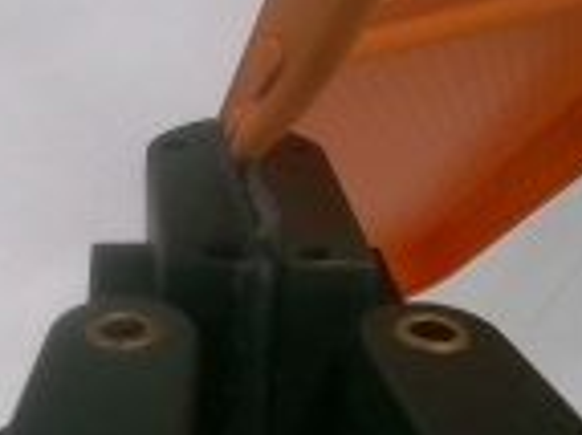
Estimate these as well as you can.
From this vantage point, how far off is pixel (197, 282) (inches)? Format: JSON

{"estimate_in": 3.5}

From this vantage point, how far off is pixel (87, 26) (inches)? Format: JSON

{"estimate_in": 12.2}

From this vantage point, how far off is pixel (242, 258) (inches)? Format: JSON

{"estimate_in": 3.6}

